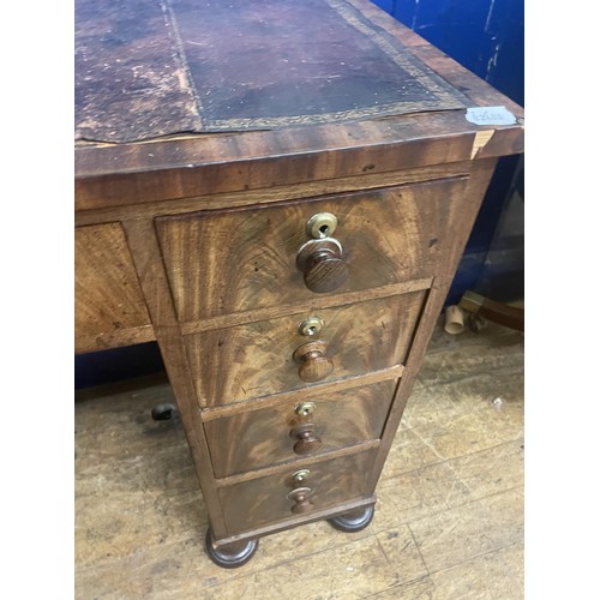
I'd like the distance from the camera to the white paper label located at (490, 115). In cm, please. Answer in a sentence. Measured from the camera, the white paper label located at (490, 115) is 76.6 centimeters away.
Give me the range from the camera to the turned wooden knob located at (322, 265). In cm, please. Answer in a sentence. From where the picture was taken, the turned wooden knob located at (322, 265) is about 76.8 centimeters away.
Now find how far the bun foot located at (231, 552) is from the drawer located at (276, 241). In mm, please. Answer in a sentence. The vector from the drawer located at (276, 241) to the bun foot located at (231, 552) has a length of 724 millimeters.
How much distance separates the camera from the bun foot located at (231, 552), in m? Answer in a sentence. The z-distance from the camera to the bun foot located at (231, 552) is 1.326 meters.
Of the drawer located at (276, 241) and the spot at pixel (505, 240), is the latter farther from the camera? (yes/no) Yes
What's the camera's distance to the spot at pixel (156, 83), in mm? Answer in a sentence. In camera coordinates, the spot at pixel (156, 83) has a depth of 807 millimeters.
